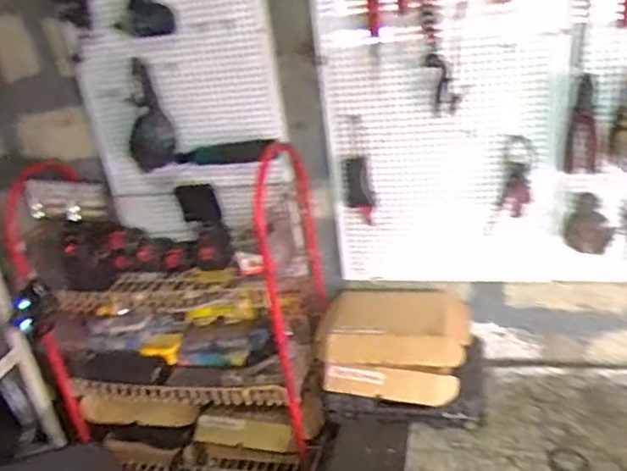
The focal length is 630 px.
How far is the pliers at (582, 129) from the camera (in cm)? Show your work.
Edge pixels: (587, 73), (580, 167)
Actual size parallel to the image plane ≈ 19.8 cm
Size in the image = √((587 − 580)² + (167 − 73)²) = 94 px
Distance from the camera = focal length × actual size ÷ size in the image = 630 × 19.8 ÷ 94 = 132.7 cm
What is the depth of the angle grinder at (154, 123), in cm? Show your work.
Edge pixels: (140, 58), (147, 172)
Actual size parallel to the image plane ≈ 26.4 cm
Size in the image = √((147 − 140)² + (172 − 58)²) = 114 px
Distance from the camera = focal length × actual size ÷ size in the image = 630 × 26.4 ÷ 114 = 145.9 cm
